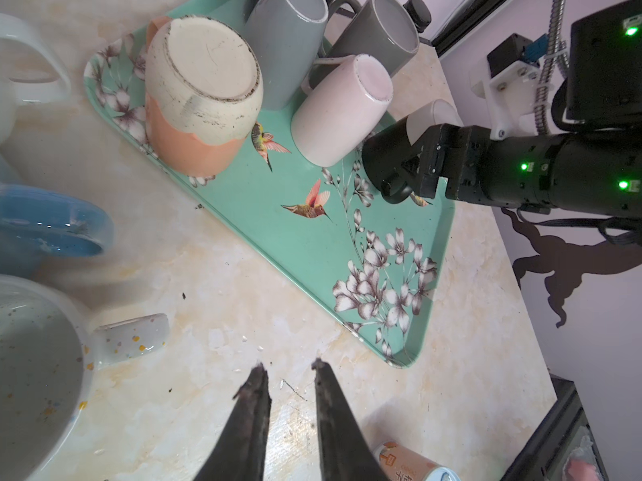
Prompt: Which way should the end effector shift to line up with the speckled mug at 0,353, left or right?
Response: Left

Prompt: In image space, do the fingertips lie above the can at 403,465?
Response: Yes

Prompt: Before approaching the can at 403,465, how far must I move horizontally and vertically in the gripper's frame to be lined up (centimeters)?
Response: 11.3 centimeters right, 22.2 centimeters down

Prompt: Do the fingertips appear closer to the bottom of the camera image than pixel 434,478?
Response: No

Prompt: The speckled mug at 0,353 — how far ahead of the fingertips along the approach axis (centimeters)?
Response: ~6.5 centimeters

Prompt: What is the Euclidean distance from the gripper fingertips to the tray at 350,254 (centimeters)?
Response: ~25.2 centimeters

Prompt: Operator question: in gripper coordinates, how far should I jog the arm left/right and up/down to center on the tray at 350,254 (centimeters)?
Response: 7.9 centimeters right, 8.8 centimeters down

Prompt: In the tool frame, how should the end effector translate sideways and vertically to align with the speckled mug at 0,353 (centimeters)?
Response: 18.9 centimeters left, 6.0 centimeters down

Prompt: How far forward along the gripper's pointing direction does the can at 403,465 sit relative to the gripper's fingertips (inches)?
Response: ~2.9 inches

